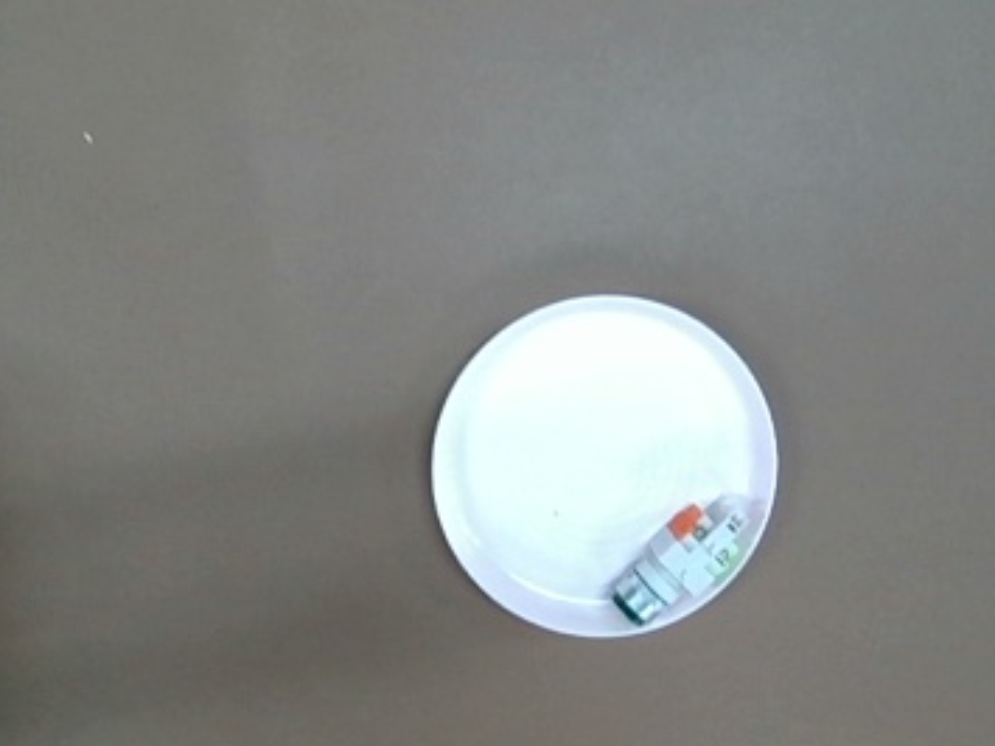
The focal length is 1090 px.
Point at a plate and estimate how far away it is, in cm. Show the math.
Location: (604, 416)
Edge pixels: (433, 465), (774, 465)
Size in the image = 774 - 433 = 341 px
Physical size ≈ 18.4 cm
Distance from the camera = focal length * physical size / size in the image = 1090 * 18.4 / 341 = 58.8 cm
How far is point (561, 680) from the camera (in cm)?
61.7
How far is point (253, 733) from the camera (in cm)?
61.9
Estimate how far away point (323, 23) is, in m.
0.56
